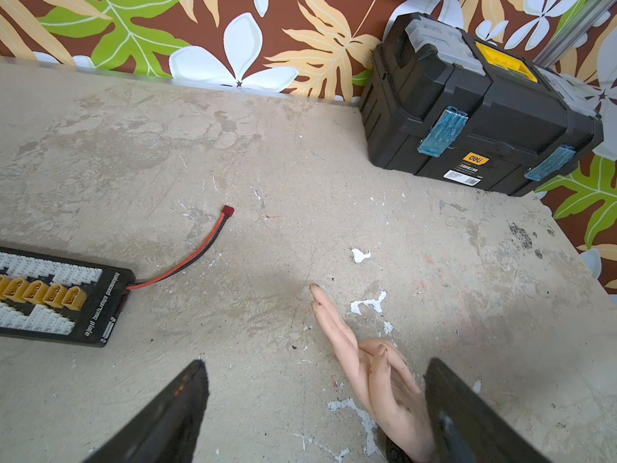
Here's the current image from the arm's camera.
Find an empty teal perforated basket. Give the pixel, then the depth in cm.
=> Not visible
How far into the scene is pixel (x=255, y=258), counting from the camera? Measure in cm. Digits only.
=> 33.3
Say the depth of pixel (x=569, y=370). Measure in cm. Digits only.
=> 38.9
